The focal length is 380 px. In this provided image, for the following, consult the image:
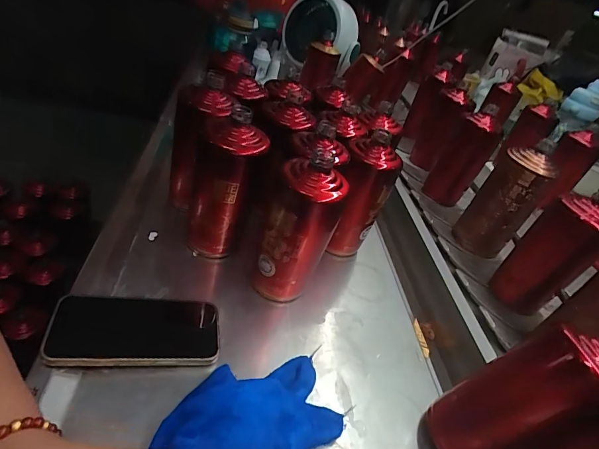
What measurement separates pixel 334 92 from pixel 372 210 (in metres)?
0.24

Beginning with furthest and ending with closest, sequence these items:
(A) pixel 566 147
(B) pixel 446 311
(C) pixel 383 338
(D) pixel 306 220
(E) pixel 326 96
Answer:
(A) pixel 566 147
(E) pixel 326 96
(B) pixel 446 311
(C) pixel 383 338
(D) pixel 306 220

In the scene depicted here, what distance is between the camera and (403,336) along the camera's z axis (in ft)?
1.60

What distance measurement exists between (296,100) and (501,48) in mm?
1110

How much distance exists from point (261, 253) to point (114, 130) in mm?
1484

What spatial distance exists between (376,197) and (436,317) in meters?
0.20

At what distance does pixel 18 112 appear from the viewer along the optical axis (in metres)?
1.61

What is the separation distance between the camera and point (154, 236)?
1.648ft

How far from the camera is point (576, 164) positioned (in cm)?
72.9

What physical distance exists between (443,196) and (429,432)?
471mm

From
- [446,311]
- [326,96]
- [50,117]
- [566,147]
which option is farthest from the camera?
[50,117]

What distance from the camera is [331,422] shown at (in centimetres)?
37.1

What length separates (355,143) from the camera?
51.5 centimetres

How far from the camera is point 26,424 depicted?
19.3 cm

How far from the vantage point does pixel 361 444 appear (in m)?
0.37

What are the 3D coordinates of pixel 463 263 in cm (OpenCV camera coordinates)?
(26.3, 6.2, 60.3)

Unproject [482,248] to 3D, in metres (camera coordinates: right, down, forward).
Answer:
(0.304, 0.039, 0.626)

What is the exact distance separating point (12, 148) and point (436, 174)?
72.09 inches

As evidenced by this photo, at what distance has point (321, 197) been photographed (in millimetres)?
391

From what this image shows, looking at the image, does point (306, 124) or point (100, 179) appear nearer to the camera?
point (306, 124)

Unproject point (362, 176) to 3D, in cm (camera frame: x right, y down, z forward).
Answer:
(8.6, -6.5, 51.2)

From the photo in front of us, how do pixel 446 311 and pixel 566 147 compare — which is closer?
pixel 446 311

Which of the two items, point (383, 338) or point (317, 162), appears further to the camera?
point (383, 338)
